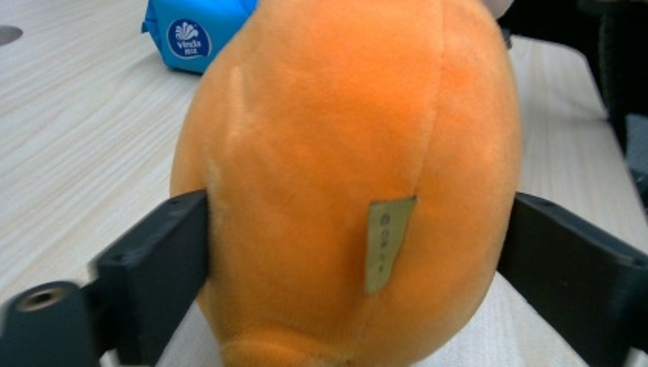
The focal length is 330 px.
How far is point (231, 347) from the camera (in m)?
0.078
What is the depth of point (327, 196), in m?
0.065
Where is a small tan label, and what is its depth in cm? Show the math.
Pixel: (385, 245)
Edge pixels: (365, 285), (393, 201)
Span in the image = √((393 − 365)² + (285 − 201)²) = 89 px
Actual span ≈ 1.8 cm
Depth = focal length × actual span ÷ span in the image = 330 × 1.8 ÷ 89 = 6.7 cm
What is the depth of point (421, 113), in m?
0.062
